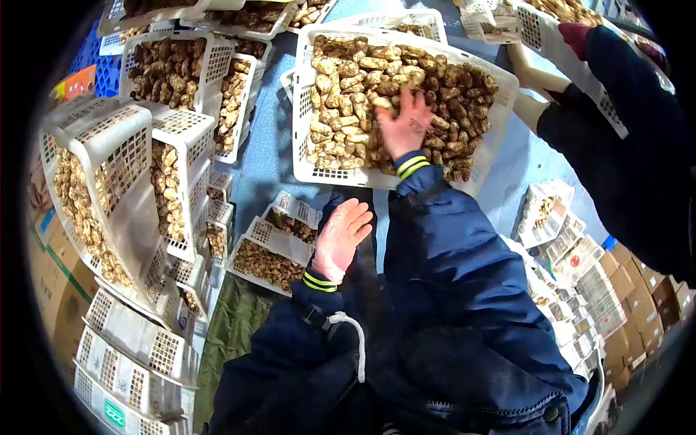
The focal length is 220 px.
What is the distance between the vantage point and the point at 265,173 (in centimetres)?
100.3

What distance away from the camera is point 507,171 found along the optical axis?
3.438ft

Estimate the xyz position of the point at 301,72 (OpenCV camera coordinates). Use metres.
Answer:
(-0.121, -0.279, 0.351)

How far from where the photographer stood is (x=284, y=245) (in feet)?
3.116

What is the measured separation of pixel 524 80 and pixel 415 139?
0.790 metres

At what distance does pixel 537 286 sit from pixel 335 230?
1.294 m

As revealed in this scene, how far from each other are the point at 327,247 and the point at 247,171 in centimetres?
85.2

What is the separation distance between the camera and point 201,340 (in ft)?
2.847

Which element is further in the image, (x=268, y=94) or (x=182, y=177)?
(x=268, y=94)

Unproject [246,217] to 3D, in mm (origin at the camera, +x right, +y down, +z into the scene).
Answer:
(-665, -1, 1132)

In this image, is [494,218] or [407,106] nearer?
[407,106]

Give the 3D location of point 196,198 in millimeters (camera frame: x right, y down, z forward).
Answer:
(-372, -42, 389)

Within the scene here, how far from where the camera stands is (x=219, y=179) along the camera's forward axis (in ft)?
2.921

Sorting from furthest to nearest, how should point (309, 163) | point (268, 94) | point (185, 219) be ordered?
point (268, 94)
point (309, 163)
point (185, 219)

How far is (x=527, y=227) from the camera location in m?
1.247

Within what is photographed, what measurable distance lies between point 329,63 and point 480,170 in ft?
1.474

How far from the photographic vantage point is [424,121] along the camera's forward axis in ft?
1.305

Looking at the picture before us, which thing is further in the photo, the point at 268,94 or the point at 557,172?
the point at 557,172

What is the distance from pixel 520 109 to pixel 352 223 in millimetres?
827

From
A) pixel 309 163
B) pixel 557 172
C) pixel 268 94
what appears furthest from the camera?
pixel 557 172

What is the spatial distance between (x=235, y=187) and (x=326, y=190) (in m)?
0.498

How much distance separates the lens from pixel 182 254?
420 millimetres

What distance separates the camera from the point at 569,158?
454 millimetres
